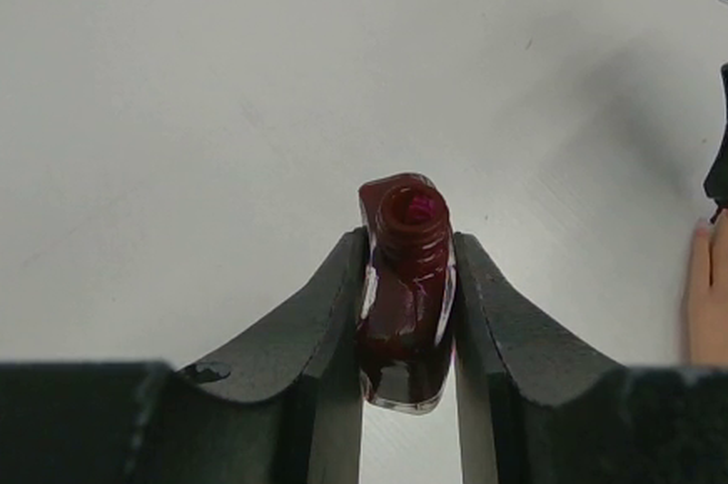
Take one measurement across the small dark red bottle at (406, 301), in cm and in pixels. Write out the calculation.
Real size: about 4.5 cm
Opposite edges: (404, 411), (409, 174)
Apparent size = sqrt((409 - 404)^2 + (411 - 174)^2) = 237 px
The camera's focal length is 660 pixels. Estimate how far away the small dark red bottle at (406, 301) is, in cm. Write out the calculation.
Distance from the camera = focal length * real size / apparent size = 660 * 4.5 / 237 = 12.5 cm
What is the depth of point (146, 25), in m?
0.505
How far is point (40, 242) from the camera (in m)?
0.447
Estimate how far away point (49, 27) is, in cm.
49.1
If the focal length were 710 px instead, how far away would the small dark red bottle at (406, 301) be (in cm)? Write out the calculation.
Distance from the camera = focal length * real size / apparent size = 710 * 4.5 / 237 = 13.5 cm
